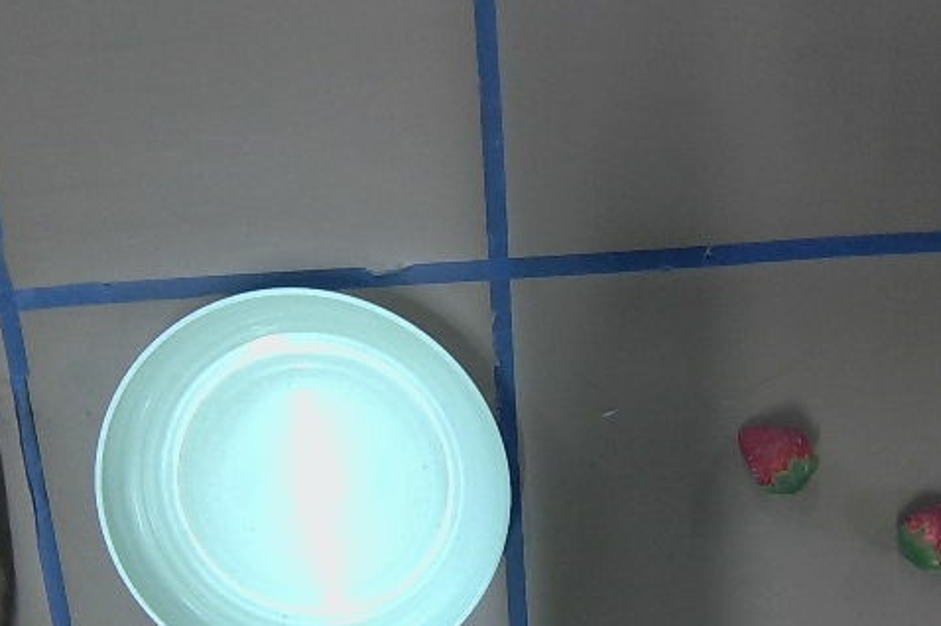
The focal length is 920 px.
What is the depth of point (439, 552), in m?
0.463
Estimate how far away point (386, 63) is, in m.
0.419
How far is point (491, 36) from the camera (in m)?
0.417
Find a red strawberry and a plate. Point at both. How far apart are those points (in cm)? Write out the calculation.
Red strawberry: at (778, 453), depth: about 43.7 cm
Plate: at (302, 475), depth: about 45.7 cm
Offset in the image plane: about 23.1 cm
Depth offset = 45.7 - 43.7 = 2.0 cm
Straight-line distance = sqrt(offset in the image plane^2 + depth offset^2) = sqrt(23.1^2 + 2.0^2) = 23.2 cm
